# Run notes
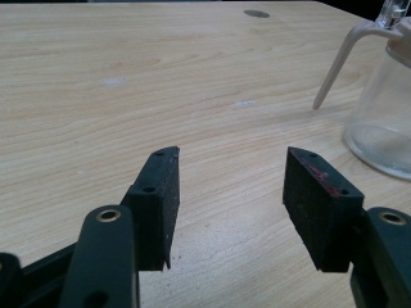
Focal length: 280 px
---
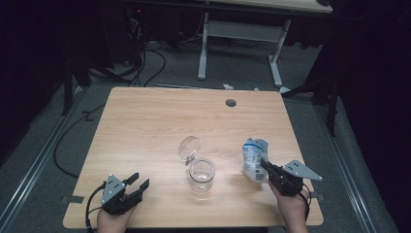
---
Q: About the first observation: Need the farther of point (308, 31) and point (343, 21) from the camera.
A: point (343, 21)
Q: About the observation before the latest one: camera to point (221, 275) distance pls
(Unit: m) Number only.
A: 0.136
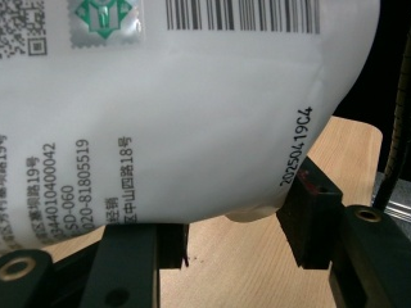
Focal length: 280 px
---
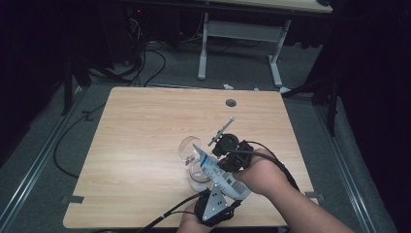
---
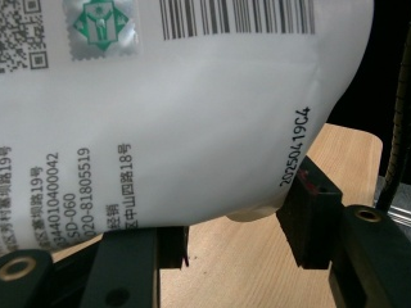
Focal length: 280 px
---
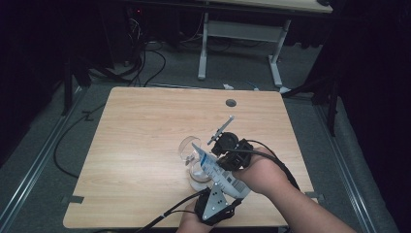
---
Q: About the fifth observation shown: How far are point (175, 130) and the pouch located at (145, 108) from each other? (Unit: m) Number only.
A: 0.008
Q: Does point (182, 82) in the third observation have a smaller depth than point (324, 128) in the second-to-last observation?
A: yes
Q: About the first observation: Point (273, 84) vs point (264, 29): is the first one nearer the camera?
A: yes
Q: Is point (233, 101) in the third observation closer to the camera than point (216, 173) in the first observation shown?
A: yes
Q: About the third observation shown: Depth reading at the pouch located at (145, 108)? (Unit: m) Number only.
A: 0.055
